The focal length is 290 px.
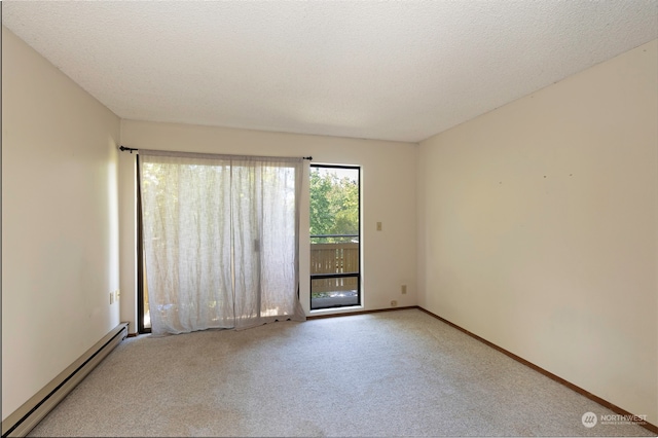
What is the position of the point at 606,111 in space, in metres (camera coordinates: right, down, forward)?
(1.94, -0.75, 2.02)

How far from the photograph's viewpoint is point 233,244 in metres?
3.47

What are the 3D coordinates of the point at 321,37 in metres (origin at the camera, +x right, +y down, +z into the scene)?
(-0.05, -1.10, 1.75)

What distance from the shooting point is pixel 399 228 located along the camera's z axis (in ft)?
13.7

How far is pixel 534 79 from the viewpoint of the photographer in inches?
89.9

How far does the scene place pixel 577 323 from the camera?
2.20 metres

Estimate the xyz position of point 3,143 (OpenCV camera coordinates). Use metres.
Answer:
(-1.85, -0.43, 1.64)

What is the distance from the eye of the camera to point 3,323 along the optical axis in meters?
1.64

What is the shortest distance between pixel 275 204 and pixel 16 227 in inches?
88.4

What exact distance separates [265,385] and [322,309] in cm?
169

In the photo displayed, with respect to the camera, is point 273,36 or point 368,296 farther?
point 368,296

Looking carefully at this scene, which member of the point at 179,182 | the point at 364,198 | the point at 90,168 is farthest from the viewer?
the point at 364,198

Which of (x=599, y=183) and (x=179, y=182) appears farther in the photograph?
(x=179, y=182)

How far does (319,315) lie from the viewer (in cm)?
381

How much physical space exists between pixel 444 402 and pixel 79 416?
8.09ft

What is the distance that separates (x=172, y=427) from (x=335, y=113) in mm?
2889

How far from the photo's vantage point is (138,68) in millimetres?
2115

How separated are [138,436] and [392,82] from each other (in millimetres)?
2976

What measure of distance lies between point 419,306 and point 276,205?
254 cm

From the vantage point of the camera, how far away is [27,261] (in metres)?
1.82

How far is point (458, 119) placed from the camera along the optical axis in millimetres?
3246

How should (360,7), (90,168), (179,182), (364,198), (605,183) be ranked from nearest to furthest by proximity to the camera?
(360,7)
(605,183)
(90,168)
(179,182)
(364,198)

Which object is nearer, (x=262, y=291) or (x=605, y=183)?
(x=605, y=183)
